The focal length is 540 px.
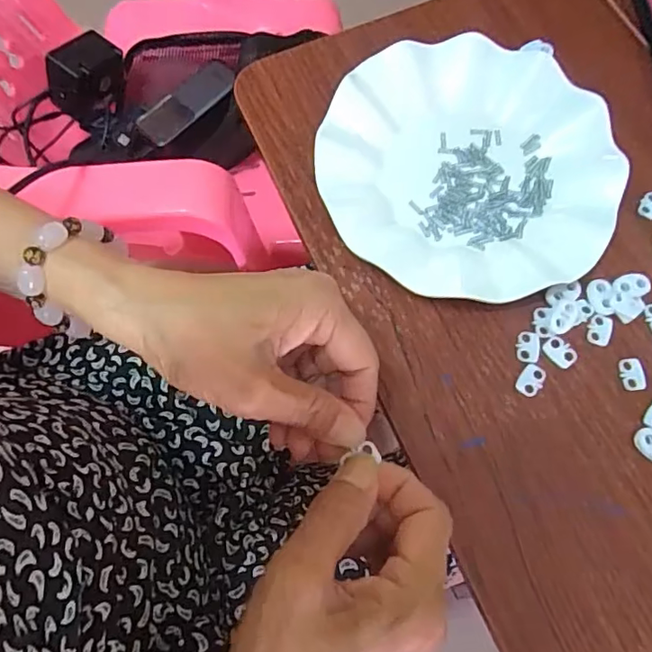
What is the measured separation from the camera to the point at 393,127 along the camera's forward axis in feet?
1.187

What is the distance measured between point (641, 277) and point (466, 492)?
170 mm

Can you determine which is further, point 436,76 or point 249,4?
point 249,4

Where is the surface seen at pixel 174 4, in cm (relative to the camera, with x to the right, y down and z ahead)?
(-19.9, -42.3, 70.4)

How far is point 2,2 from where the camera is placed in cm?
57.9

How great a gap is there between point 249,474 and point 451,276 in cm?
20.7

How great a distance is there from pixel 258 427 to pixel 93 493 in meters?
0.158

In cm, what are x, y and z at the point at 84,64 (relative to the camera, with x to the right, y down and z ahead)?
(-27.1, -29.3, 60.0)

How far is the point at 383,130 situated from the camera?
14.15 inches

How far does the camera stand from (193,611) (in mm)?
348

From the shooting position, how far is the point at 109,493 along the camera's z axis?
31.3 centimetres

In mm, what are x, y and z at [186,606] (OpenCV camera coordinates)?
(-90, 181, 345)

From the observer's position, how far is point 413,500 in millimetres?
234

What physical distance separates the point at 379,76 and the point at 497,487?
27.4 cm

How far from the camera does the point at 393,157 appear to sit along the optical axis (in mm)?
358

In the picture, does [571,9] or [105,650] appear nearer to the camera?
[105,650]

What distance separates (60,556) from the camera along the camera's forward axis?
23.7 centimetres

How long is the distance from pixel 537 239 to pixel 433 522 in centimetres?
19.5

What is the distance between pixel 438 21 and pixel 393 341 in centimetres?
27.4

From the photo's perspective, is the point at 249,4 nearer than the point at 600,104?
No

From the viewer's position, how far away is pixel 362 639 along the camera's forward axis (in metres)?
0.193

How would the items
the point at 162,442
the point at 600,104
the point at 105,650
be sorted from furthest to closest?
the point at 162,442 > the point at 600,104 > the point at 105,650

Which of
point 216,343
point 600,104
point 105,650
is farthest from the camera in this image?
point 600,104
